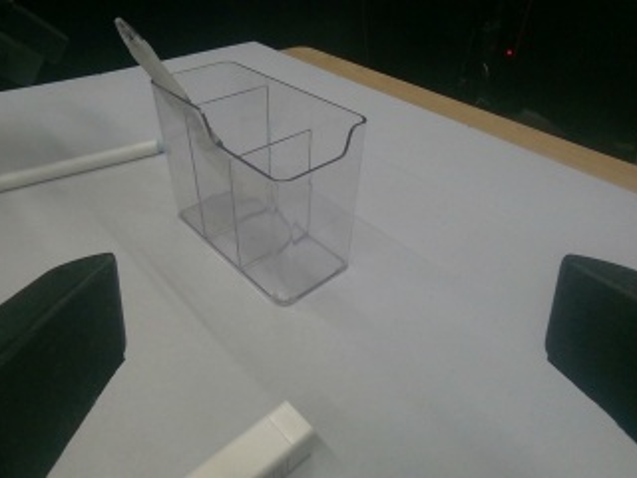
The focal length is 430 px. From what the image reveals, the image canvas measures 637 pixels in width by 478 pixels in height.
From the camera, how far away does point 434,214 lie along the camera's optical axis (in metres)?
0.338

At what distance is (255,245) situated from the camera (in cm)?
24.2

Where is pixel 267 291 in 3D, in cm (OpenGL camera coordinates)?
(-3.1, -3.2, -25.8)

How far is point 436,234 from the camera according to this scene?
319 mm

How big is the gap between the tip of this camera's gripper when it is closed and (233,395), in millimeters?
125

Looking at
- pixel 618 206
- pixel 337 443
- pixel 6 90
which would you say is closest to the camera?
pixel 337 443

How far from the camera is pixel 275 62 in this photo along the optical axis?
0.612m

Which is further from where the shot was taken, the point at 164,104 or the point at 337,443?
the point at 164,104

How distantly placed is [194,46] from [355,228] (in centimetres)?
65.3

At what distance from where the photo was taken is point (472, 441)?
199 millimetres

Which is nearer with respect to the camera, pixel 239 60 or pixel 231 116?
pixel 231 116

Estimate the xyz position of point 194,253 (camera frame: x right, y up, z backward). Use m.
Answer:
(-0.084, -0.010, -0.287)

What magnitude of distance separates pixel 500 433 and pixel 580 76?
2002mm

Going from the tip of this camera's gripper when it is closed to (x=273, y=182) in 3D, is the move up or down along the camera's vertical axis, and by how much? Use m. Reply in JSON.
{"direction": "up", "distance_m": 0.033}

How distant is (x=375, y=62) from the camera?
1634 mm

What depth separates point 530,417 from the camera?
8.30 inches

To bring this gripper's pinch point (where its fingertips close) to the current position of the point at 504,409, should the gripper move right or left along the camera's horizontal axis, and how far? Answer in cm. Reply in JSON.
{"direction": "right", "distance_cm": 8.8}

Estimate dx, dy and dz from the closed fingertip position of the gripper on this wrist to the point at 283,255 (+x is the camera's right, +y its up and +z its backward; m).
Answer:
(-0.019, -0.003, -0.119)

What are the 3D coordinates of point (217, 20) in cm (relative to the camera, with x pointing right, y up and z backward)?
(-19.8, 42.8, -83.3)

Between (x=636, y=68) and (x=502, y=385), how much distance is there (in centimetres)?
187.7

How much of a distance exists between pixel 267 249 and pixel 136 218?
13.6cm

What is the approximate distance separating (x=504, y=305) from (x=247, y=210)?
6.42 inches

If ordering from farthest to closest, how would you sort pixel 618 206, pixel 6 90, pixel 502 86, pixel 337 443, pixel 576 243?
pixel 502 86 > pixel 6 90 > pixel 618 206 > pixel 576 243 > pixel 337 443

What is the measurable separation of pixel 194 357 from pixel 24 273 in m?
0.134

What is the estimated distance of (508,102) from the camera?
206.5 centimetres

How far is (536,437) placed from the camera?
0.203m

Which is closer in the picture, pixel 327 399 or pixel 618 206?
pixel 327 399
